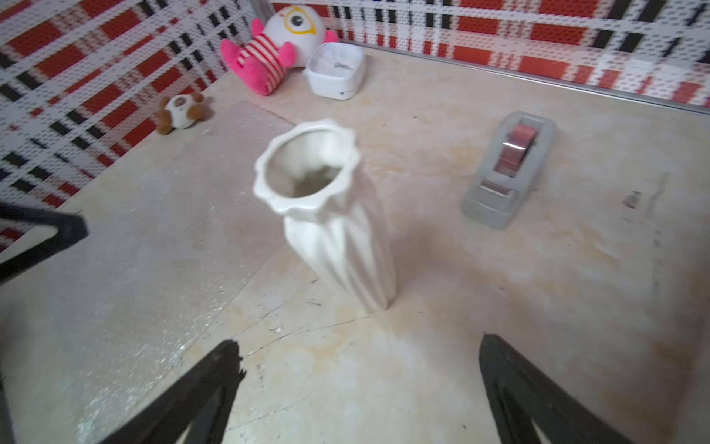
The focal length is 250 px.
What's the distance from my viewpoint to the spot at pixel column 208, row 49? (in mm) Tell me briefly.
About 585 mm.
What's the distance from my viewpoint to the spot at pixel column 478, row 96? (in mm) Tell me briefly.
About 401 mm.
What's the distance from my viewpoint to the spot at pixel column 365, row 363? (in mm) Tell me briefly.
About 236 mm.
